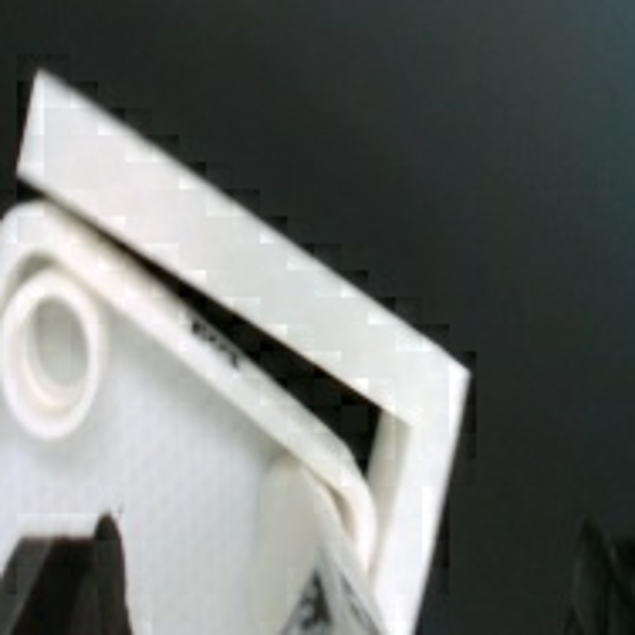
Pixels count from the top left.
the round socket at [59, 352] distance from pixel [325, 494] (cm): 10.5
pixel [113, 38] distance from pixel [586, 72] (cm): 20.8
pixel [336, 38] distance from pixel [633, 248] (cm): 15.8
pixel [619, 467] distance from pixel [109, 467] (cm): 24.2
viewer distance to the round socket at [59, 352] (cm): 20.2
